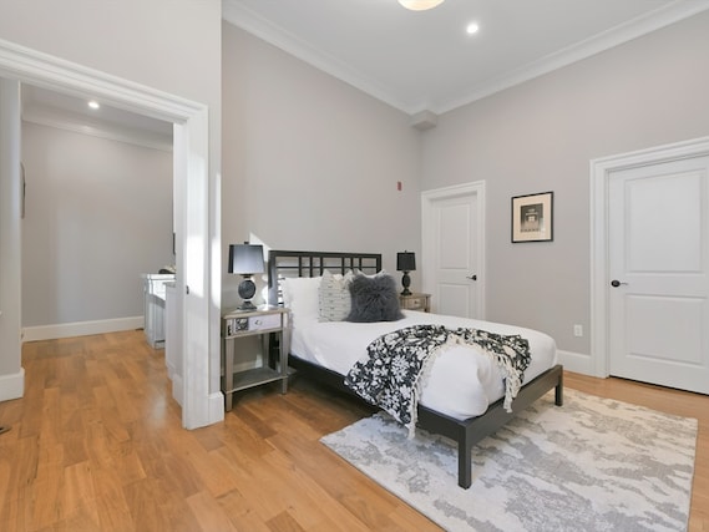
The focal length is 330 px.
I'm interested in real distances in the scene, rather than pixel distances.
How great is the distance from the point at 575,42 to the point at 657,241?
2056 millimetres

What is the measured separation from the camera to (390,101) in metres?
4.34

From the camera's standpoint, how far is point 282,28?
3.14 metres

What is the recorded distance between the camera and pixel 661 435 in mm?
2119

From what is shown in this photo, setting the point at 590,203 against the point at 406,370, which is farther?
the point at 590,203

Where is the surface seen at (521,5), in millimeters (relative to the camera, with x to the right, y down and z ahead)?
(1401, -2186, 2796)

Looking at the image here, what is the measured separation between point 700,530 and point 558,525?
58 centimetres

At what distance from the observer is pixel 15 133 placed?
2759 mm

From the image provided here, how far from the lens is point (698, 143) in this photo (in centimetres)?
274

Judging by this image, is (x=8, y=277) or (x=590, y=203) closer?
(x=8, y=277)

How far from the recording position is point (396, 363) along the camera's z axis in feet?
6.56

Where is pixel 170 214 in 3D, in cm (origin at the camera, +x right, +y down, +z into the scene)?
(-302, -84, 548)

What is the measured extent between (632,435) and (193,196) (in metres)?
3.26

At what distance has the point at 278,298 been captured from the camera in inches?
125

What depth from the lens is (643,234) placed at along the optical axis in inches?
121

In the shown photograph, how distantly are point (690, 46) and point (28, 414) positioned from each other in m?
5.90

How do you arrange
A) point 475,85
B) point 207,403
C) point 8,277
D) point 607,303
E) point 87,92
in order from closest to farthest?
1. point 87,92
2. point 207,403
3. point 8,277
4. point 607,303
5. point 475,85

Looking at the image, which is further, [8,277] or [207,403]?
[8,277]

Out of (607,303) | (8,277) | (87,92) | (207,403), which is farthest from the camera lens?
(607,303)

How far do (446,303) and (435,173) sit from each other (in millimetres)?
1786

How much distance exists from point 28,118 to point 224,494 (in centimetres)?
536

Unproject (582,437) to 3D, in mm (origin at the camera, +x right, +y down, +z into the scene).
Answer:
(1432, 1081, 2090)

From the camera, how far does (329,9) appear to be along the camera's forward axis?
2.86 meters
